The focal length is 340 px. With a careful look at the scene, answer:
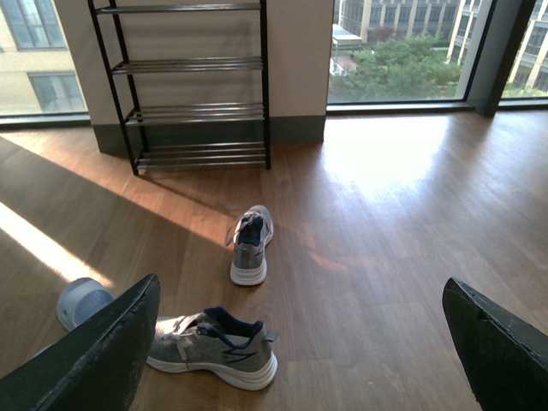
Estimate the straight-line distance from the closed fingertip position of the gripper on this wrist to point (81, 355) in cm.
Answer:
5.7

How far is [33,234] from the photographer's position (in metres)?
0.945

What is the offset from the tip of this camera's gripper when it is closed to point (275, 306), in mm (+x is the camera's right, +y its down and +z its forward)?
(-5, 190, 644)

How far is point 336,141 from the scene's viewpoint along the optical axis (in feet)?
5.018

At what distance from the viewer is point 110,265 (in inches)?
33.20

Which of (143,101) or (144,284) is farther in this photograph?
(143,101)

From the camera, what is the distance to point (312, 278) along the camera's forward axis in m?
0.815

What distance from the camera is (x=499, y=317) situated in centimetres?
8.0

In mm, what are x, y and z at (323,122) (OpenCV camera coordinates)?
(204, -359, 1410)

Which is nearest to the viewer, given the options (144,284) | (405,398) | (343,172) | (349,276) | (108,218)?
(144,284)

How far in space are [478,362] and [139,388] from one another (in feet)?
2.144

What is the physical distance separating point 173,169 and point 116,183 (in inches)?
8.33

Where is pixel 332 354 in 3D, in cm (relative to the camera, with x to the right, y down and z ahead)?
(11.3, 27.7, 65.2)

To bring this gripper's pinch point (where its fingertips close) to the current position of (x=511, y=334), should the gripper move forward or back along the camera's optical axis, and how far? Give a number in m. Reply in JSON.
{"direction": "back", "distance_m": 0.026}

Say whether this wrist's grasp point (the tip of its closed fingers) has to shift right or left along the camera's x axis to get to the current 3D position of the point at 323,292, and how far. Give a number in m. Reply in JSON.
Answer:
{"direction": "right", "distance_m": 0.105}

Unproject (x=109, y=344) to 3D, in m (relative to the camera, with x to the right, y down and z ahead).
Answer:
(-0.035, 0.029, 0.072)

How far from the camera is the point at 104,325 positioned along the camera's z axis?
0.245ft

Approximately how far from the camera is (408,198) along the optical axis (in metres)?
1.125

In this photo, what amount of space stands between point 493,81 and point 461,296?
6.297ft

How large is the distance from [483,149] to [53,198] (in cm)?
168.9

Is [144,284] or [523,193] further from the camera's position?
[523,193]

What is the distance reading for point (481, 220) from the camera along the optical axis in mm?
1017

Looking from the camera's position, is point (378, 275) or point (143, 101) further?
point (143, 101)

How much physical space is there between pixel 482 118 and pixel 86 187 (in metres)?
1.927

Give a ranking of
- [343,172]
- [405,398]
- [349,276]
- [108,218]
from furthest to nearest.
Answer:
[343,172] > [108,218] > [349,276] > [405,398]

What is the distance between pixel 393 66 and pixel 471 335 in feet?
6.046

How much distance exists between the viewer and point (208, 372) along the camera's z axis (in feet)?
2.036
